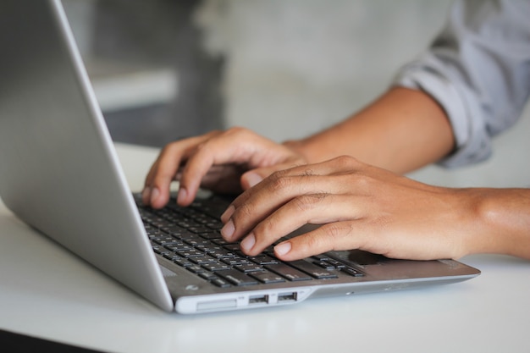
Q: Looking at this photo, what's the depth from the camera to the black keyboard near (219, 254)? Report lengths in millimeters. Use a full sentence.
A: As far as I can tell, the black keyboard near (219, 254) is 868 millimetres from the camera.
